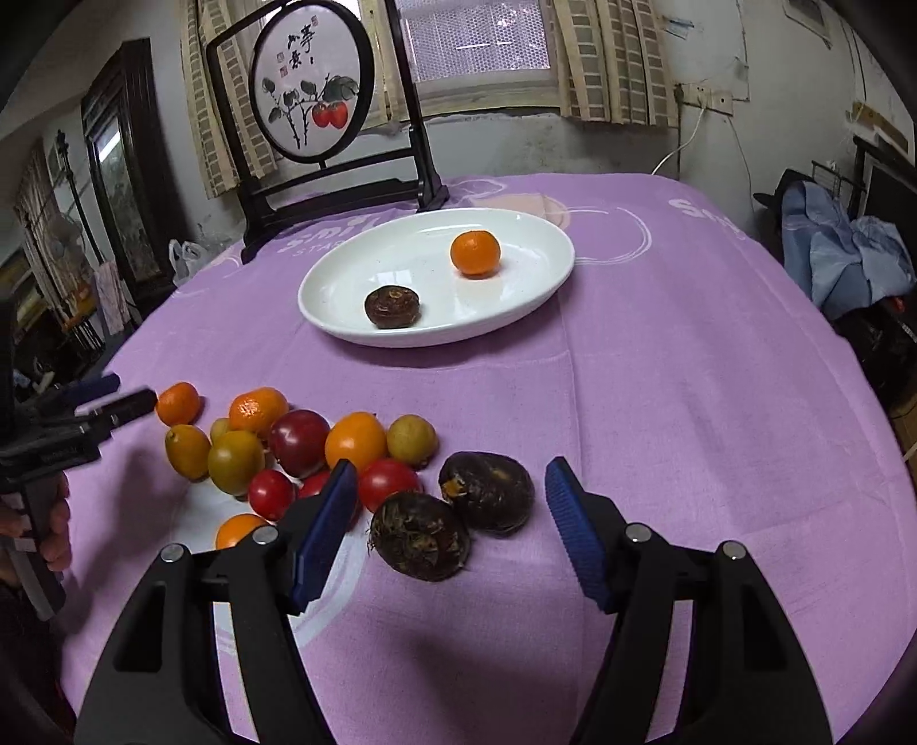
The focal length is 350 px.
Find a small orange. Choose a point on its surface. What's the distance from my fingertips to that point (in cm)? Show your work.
Where the fingertips would meet: at (457, 472), depth ~ 12.9 cm
Small orange: at (475, 249), depth ~ 29.1 cm
Ahead = object depth - fingertip depth = 29.1 - 12.9 = 16.2 cm
Right of the fingertips ~ 1.8 cm
Down from the fingertips ~ -14.5 cm
Total distance = sqrt(ahead**2 + right**2 + down**2) = sqrt(16.2**2 + 1.8**2 + (-14.5)**2) = 21.8 cm
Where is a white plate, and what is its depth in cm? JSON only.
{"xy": [406, 252], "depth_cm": 37.9}
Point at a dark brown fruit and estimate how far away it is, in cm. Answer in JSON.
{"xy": [422, 539], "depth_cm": 12.9}
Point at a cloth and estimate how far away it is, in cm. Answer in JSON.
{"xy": [698, 394], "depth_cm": 17.8}
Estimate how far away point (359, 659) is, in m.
0.11
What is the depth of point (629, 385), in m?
0.20
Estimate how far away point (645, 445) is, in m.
0.17
